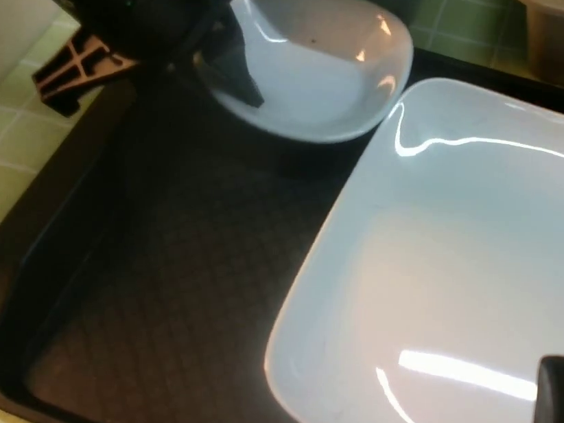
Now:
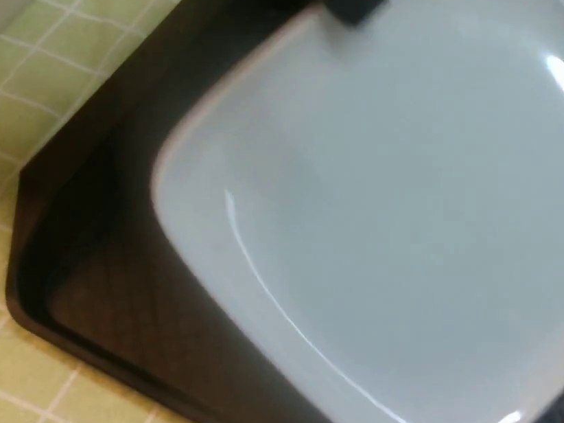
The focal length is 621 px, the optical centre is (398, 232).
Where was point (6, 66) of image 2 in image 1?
out of view
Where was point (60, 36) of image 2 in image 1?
hidden
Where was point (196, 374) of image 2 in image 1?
out of view
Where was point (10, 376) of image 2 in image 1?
out of view
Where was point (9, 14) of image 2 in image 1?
out of view
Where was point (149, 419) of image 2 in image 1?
out of view
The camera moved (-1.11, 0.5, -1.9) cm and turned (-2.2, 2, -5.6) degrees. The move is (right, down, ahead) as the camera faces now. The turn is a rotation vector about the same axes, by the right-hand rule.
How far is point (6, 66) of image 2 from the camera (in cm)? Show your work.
Same point in image 1: out of view, so can't triangulate
Depth by eye ≈ 40.2 cm
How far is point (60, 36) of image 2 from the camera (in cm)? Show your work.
Same point in image 1: hidden, so can't triangulate
Depth by eye ≈ 41.6 cm
